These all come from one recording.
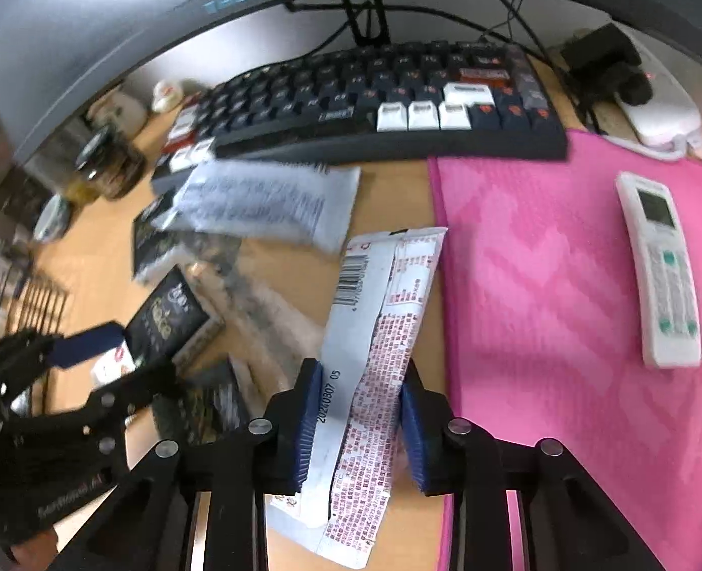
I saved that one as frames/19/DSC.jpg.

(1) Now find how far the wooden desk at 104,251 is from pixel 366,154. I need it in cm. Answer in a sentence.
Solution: In the real scene, pixel 366,154 and the wooden desk at 104,251 are separated by 25.6 centimetres, point to point.
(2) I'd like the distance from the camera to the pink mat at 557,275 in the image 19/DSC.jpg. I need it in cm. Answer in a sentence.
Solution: The camera's distance to the pink mat at 557,275 in the image 19/DSC.jpg comes out to 13.4 centimetres.
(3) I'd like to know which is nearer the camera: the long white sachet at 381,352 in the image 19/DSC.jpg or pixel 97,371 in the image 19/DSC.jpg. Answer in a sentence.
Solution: Looking at the long white sachet at 381,352 in the image 19/DSC.jpg and pixel 97,371 in the image 19/DSC.jpg, what sits nearer the lens is the long white sachet at 381,352 in the image 19/DSC.jpg.
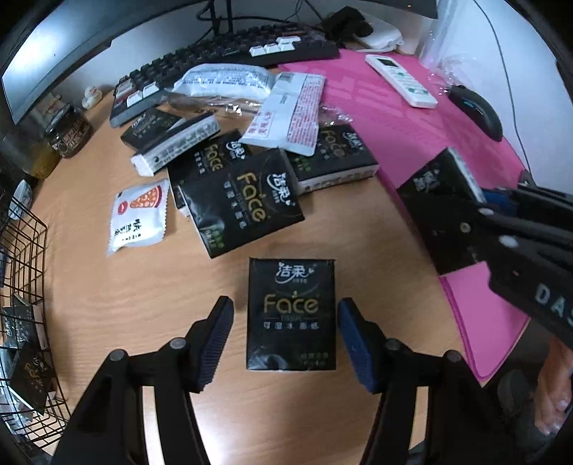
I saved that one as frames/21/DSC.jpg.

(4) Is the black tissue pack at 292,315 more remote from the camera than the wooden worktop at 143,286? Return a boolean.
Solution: false
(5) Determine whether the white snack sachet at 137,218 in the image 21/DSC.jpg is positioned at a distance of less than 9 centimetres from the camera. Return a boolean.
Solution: false
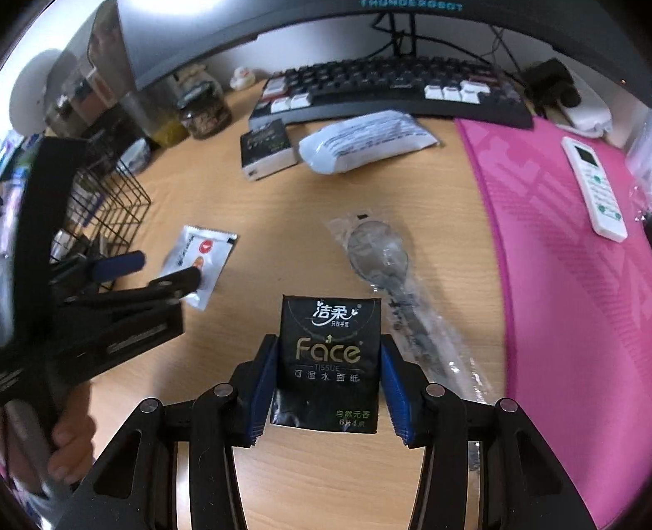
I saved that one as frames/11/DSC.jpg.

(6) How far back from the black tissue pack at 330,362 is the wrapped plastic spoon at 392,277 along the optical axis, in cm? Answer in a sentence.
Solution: Subtracting the depth of the black tissue pack at 330,362 from that of the wrapped plastic spoon at 392,277 gives 4.2 centimetres.
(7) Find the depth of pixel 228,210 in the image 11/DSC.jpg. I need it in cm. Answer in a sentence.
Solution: From the lens, pixel 228,210 in the image 11/DSC.jpg is about 21.6 centimetres away.
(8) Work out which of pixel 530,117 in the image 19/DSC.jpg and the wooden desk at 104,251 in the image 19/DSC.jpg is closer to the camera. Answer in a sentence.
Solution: When pixel 530,117 in the image 19/DSC.jpg and the wooden desk at 104,251 in the image 19/DSC.jpg are compared by distance to the camera, the closer is pixel 530,117 in the image 19/DSC.jpg.
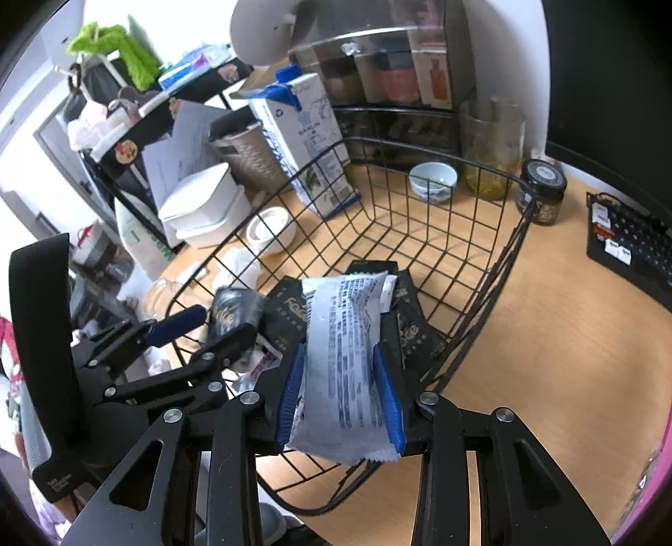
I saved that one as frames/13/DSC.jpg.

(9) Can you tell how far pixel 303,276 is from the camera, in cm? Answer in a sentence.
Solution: Seen from the camera, pixel 303,276 lies at a depth of 33.1 centimetres.
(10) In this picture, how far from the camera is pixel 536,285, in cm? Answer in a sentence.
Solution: The camera's distance to pixel 536,285 comes out to 22.2 centimetres.
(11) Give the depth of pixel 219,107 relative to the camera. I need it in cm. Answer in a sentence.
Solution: In this image, the depth of pixel 219,107 is roughly 40.7 centimetres.
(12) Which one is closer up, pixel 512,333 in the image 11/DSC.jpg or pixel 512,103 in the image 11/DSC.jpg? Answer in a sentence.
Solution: Comparing pixel 512,333 in the image 11/DSC.jpg with pixel 512,103 in the image 11/DSC.jpg, the nearer to the camera is pixel 512,333 in the image 11/DSC.jpg.
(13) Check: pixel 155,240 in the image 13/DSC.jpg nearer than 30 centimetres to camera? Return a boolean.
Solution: false
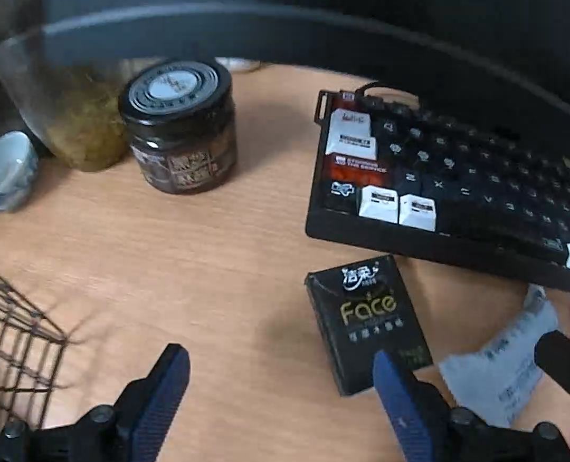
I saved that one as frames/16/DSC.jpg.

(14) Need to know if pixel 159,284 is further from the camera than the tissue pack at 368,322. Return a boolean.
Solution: true
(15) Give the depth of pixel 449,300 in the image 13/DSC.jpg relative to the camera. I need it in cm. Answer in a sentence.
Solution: Pixel 449,300 in the image 13/DSC.jpg is at a depth of 25.1 centimetres.
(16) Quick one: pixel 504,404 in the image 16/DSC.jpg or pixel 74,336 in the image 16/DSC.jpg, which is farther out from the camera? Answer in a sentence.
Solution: As for pixel 74,336 in the image 16/DSC.jpg and pixel 504,404 in the image 16/DSC.jpg, the farther away is pixel 74,336 in the image 16/DSC.jpg.
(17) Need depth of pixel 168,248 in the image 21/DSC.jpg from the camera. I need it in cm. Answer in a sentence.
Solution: Pixel 168,248 in the image 21/DSC.jpg is at a depth of 14.3 centimetres.
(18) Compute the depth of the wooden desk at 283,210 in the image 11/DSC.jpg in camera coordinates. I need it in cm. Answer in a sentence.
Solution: The range from the camera to the wooden desk at 283,210 in the image 11/DSC.jpg is 20.0 centimetres.
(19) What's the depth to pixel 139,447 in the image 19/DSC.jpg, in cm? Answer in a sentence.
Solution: The scene depth at pixel 139,447 in the image 19/DSC.jpg is 15.0 centimetres.
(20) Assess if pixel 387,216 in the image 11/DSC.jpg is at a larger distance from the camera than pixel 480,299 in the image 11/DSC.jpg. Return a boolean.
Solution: true
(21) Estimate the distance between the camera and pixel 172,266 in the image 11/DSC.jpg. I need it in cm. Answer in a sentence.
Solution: The camera's distance to pixel 172,266 in the image 11/DSC.jpg comes out to 20.5 centimetres.
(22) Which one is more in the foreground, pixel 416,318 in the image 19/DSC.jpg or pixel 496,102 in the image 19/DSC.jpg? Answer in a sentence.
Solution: The nearer to the camera, of pixel 416,318 in the image 19/DSC.jpg and pixel 496,102 in the image 19/DSC.jpg, is pixel 416,318 in the image 19/DSC.jpg.
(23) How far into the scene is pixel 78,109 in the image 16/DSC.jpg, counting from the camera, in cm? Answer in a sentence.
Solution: Pixel 78,109 in the image 16/DSC.jpg lies at roughly 16.3 centimetres from the camera.
